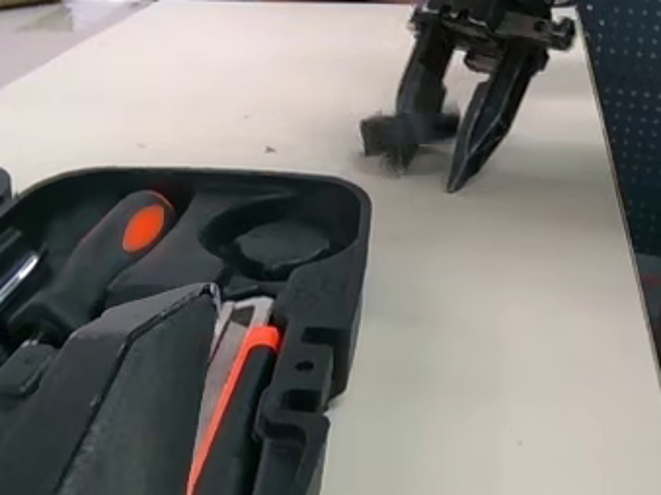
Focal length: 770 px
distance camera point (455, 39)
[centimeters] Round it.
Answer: Depth: 37 centimeters.
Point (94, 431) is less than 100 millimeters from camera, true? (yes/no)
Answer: yes
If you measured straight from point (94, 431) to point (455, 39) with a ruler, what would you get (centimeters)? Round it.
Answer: Straight line: 33 centimeters.
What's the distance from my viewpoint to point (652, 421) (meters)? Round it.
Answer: Approximately 0.21 meters.
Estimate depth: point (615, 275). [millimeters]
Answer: About 273 millimeters.
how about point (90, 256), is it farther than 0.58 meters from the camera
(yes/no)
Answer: no
